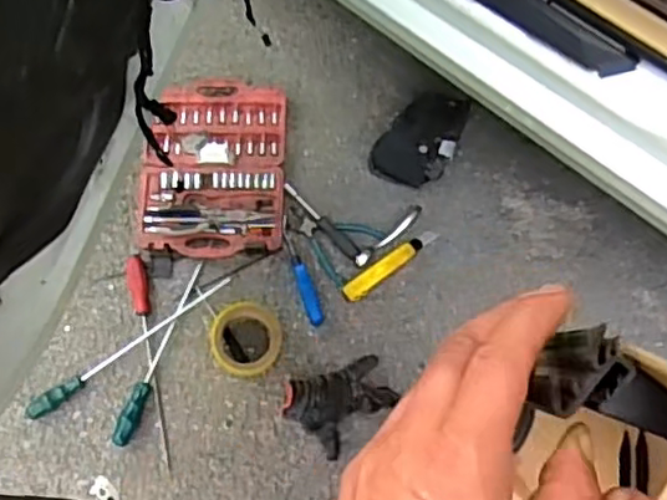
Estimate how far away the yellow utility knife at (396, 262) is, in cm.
128.9
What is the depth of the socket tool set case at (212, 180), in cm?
134.8
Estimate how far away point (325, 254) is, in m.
1.308
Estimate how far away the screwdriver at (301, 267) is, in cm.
128.2
